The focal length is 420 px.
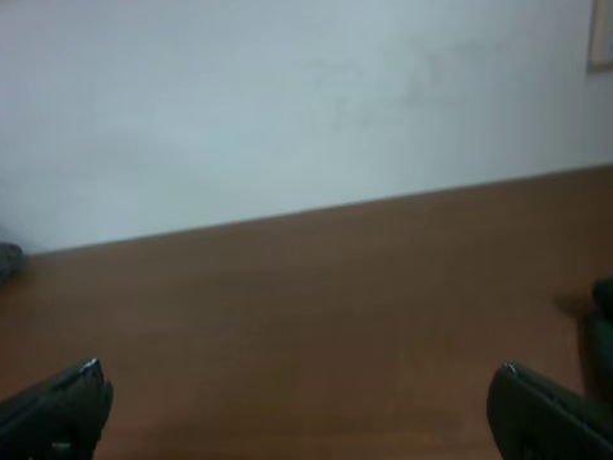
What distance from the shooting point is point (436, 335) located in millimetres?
356

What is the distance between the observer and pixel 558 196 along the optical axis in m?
0.533

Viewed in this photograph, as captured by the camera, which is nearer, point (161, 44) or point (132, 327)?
point (132, 327)

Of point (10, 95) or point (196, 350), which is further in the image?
point (10, 95)

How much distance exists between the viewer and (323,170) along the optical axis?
60.9cm

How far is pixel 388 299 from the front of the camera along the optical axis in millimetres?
412

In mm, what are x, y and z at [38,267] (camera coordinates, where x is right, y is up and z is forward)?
(-427, -60, 648)

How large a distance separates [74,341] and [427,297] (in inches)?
14.98

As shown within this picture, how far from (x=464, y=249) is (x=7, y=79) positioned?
2.126ft

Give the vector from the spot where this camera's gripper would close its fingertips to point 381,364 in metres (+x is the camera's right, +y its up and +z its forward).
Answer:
(0.063, -0.076, 0.245)

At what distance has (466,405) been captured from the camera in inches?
11.45

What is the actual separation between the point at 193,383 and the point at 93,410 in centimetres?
29.3

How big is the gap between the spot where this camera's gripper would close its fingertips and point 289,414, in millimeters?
242

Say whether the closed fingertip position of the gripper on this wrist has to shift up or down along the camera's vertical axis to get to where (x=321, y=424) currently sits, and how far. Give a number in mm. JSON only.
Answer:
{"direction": "down", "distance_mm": 107}

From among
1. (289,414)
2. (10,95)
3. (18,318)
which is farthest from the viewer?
(10,95)

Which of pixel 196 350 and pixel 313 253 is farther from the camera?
pixel 313 253

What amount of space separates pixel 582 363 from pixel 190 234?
524 mm

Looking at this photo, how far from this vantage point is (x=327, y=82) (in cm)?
55.0

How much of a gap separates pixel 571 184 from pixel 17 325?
73.7 cm

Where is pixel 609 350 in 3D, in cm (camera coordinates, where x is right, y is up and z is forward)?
(20.9, -8.3, 28.8)

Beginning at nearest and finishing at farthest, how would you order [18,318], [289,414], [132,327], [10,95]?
[289,414], [132,327], [18,318], [10,95]

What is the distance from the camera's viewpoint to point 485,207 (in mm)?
542

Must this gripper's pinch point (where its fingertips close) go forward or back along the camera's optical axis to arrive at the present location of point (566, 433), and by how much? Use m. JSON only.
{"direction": "back", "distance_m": 0.025}

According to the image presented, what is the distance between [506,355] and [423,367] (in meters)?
0.064

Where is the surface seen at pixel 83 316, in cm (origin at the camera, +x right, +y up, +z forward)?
(-26.9, -10.4, 49.3)

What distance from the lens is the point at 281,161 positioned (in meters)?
0.605

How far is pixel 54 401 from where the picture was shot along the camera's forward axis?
0.242 ft
